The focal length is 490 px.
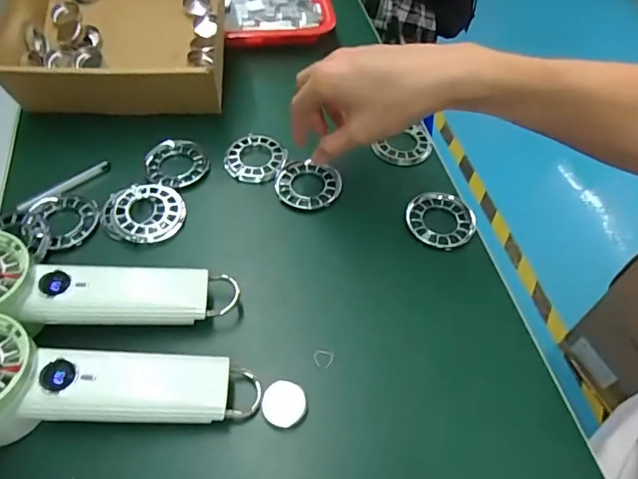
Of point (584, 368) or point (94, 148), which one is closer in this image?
point (94, 148)

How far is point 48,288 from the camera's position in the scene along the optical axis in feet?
1.063

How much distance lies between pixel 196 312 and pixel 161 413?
7.2 cm

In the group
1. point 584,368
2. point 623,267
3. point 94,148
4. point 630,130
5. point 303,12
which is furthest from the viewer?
point 584,368

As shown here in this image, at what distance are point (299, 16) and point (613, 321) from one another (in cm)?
84.2

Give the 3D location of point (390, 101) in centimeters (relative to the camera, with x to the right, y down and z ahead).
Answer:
(4.9, -9.5, 33.6)

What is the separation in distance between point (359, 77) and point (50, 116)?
329mm

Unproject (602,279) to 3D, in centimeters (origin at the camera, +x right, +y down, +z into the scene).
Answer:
(55.9, 7.9, 95.9)

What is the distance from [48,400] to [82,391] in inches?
0.72

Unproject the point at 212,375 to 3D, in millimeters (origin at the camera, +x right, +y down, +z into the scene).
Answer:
(-70, 88, 317)

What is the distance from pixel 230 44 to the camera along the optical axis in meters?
0.541

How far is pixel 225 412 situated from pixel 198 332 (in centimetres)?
7.7

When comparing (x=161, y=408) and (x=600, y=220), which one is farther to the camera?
(x=600, y=220)

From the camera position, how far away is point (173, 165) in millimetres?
448

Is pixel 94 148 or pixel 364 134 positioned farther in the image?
pixel 94 148

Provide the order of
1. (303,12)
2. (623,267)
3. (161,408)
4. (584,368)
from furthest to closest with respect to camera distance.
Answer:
(584,368) → (623,267) → (303,12) → (161,408)

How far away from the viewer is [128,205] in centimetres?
40.4

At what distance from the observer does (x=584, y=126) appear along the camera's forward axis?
339 millimetres

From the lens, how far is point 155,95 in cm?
46.2

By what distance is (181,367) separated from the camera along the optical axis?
0.314 m

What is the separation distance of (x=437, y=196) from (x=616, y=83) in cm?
16.0

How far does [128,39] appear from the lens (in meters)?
0.534

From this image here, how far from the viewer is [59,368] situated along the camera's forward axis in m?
0.293
